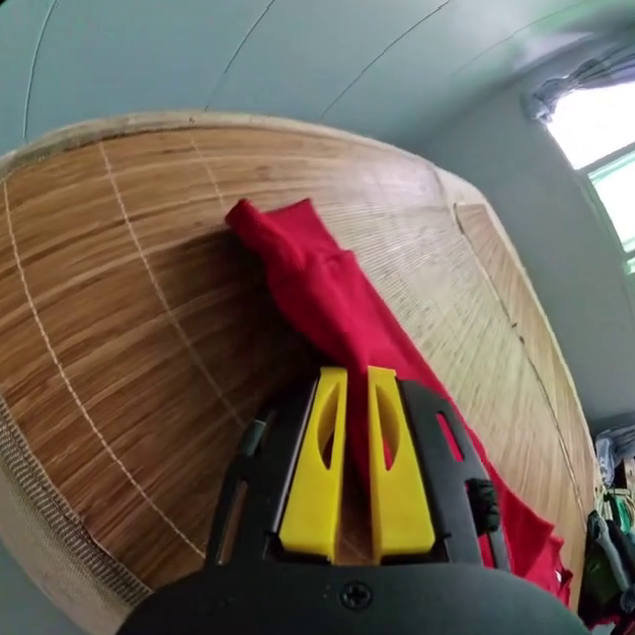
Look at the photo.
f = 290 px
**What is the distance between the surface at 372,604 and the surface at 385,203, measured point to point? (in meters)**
0.429 m.

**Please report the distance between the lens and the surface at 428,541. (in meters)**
0.050 m.

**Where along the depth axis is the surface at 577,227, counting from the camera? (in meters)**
1.332 m.

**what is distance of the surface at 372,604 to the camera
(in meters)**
0.034 m.

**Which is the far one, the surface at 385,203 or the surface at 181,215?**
The surface at 385,203.

